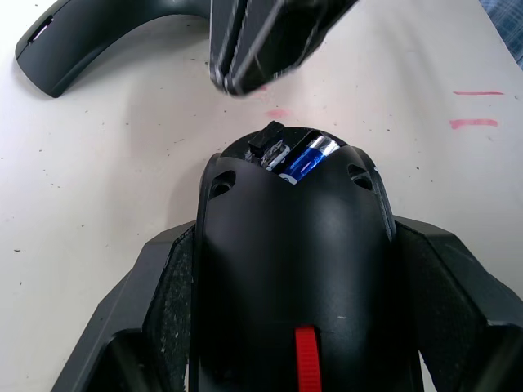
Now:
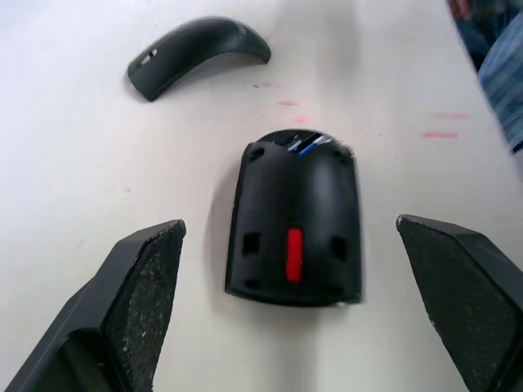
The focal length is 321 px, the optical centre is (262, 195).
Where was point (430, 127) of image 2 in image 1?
[456, 112]
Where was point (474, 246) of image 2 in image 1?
on the gripper
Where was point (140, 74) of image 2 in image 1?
[33, 56]
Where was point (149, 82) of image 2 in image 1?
[49, 69]
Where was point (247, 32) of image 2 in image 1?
out of view
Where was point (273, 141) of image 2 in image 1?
[247, 156]
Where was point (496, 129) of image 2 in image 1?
out of view
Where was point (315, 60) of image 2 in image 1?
hidden
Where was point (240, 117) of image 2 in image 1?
[191, 113]
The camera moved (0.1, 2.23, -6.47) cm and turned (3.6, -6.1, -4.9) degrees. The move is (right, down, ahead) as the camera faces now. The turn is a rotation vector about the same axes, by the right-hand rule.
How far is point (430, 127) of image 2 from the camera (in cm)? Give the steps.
Same point in image 1: (456, 112)
Lens distortion: small
Corrected for the turn = (456, 112) rotated by (-3.6, 6.1, 4.9) degrees = (509, 147)
Disparity in x = 509 - 430 = 79 px
Pixels from centre = 509 - 262 = 247 px
Depth = (focal length * move right - pixels from centre * move ahead) / disparity = (321 * 0.1 - 247 * (-6.47)) / 79 = (32.1 - (-1598.09)) / 79 = 1630.19 / 79 = 20.6 cm
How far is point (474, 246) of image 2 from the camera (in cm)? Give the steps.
Same point in image 1: it moves with the camera, so can't triangulate
Depth by eye ~ 7.1 cm
